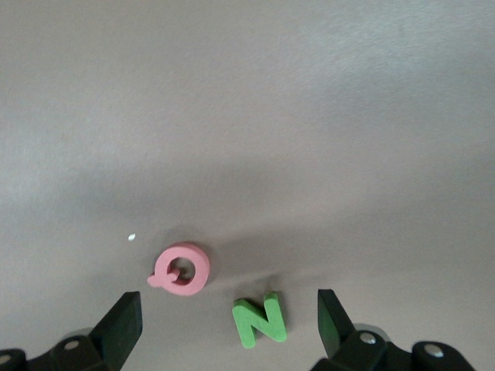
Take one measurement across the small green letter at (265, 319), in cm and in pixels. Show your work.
Real span: about 2.9 cm
Edge pixels: (237, 325), (281, 316)
Span in the image = sqrt((281 - 237)^2 + (325 - 316)^2) = 45 px
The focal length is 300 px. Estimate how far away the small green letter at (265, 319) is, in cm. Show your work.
Depth = focal length * real span / span in the image = 300 * 2.9 / 45 = 19.3 cm
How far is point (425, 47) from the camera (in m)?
0.159
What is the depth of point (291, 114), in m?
0.169
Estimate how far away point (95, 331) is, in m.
0.114
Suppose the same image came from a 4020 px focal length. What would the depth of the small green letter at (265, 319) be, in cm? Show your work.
Depth = focal length * real span / span in the image = 4020 * 2.9 / 45 = 259.1 cm
